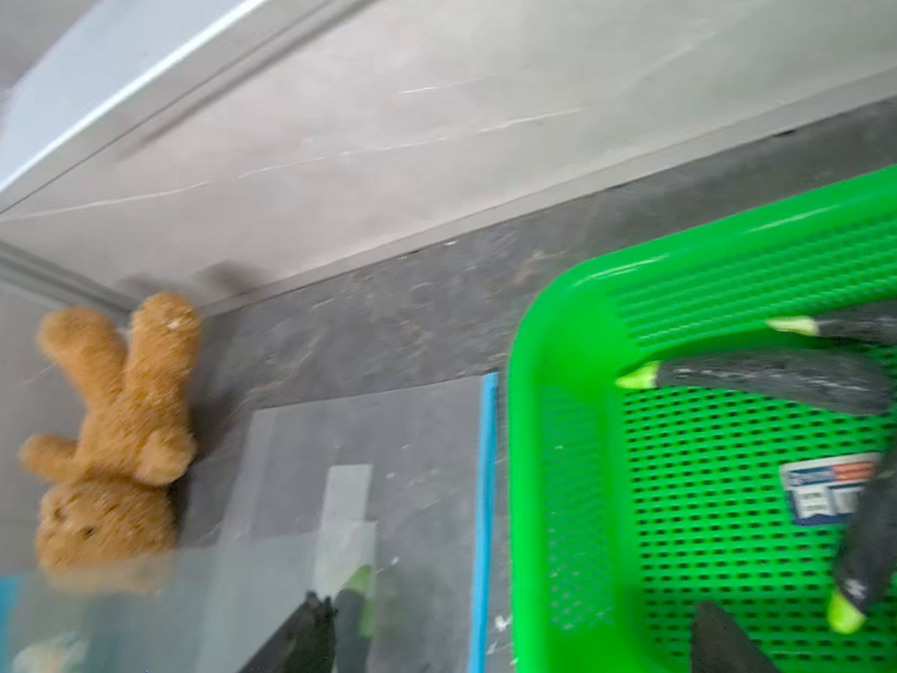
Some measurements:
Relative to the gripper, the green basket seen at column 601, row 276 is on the right.
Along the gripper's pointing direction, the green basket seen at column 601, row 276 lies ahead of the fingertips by 23.6 cm.
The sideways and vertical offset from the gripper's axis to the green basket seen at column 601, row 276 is 5.0 cm right and 2.2 cm down.
